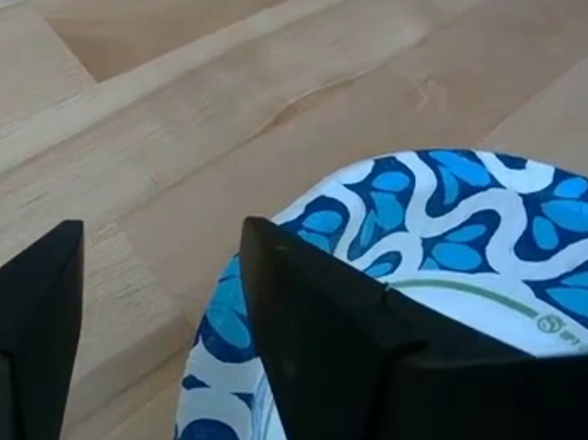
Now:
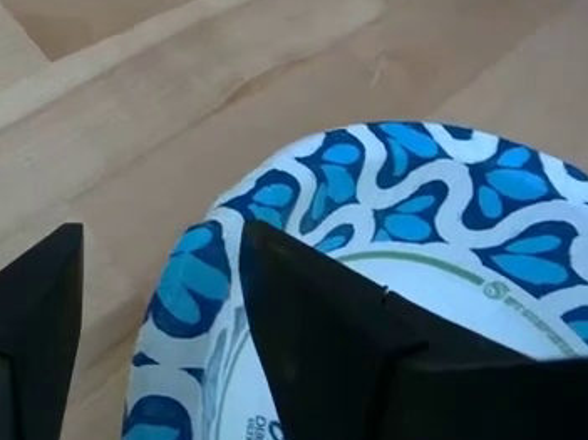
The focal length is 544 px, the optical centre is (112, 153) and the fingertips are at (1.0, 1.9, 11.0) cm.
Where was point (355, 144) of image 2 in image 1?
[405, 172]
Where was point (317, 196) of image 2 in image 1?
[366, 223]
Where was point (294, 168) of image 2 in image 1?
[342, 194]
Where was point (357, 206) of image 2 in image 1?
[406, 234]
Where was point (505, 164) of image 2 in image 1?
[561, 195]
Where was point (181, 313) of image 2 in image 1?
[231, 338]
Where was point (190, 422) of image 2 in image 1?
out of view
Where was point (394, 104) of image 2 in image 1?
[441, 130]
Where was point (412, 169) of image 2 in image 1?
[464, 198]
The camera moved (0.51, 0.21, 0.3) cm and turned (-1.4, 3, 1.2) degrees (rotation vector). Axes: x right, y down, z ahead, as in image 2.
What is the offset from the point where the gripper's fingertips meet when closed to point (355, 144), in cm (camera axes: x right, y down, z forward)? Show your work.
In image 1: (405, 172)
Lens distortion: small
Corrected for the turn = (405, 172) rotated by (1.4, -3, -1.2) degrees = (369, 153)
Shift in x = 369 − 355 = 14 px
Pixels from centre = 369 − 112 = 257 px
Depth = (focal length × move right − pixels from centre × move ahead) ÷ shift = (544 × 0.51 − 257 × 0.3) ÷ 14 = (277.44 − 77.1) ÷ 14 = 200.34 ÷ 14 = 14.3 cm
Right of the camera = (x − centre x) × depth ÷ focal length = (355 − 112) × 14.3 ÷ 544 = 6.4 cm
Down from the camera = (y − centre y) × depth ÷ focal length = (144 − 153) × 14.3 ÷ 544 = -0.2 cm
Offset = (right, down, depth) − fingertips = (6.4, -0.2, 14.3) − (1.0, 1.9, 11.0) = (5.4, -2.1, 3.3) cm
Between the fingers? no
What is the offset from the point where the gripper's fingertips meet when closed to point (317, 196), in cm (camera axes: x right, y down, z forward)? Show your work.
In image 1: (366, 223)
Lens distortion: small
Corrected for the turn = (366, 223) rotated by (1.4, -3, -1.2) degrees = (333, 203)
Shift in x = 333 − 317 = 16 px
Pixels from centre = 333 − 112 = 221 px
Depth = (focal length × move right − pixels from centre × move ahead) ÷ shift = (544 × 0.51 − 221 × 0.3) ÷ 16 = (277.44 − 66.3) ÷ 16 = 211.14 ÷ 16 = 13.2 cm
Right of the camera = (x − centre x) × depth ÷ focal length = (317 − 112) × 13.2 ÷ 544 = 5.0 cm
Down from the camera = (y − centre y) × depth ÷ focal length = (196 − 153) × 13.2 ÷ 544 = 1.0 cm
Offset = (right, down, depth) − fingertips = (5.0, 1.0, 13.2) − (1.0, 1.9, 11.0) = (4.0, -0.9, 2.2) cm
Between the fingers? no
